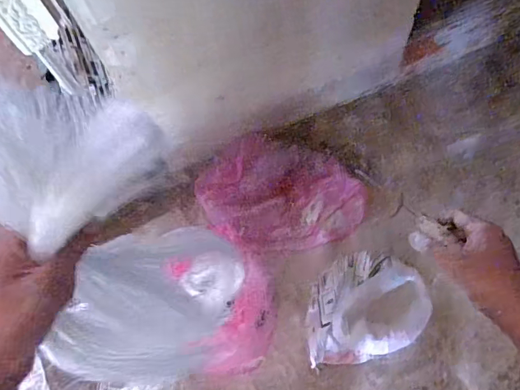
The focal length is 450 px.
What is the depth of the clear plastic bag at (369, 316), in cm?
136.7
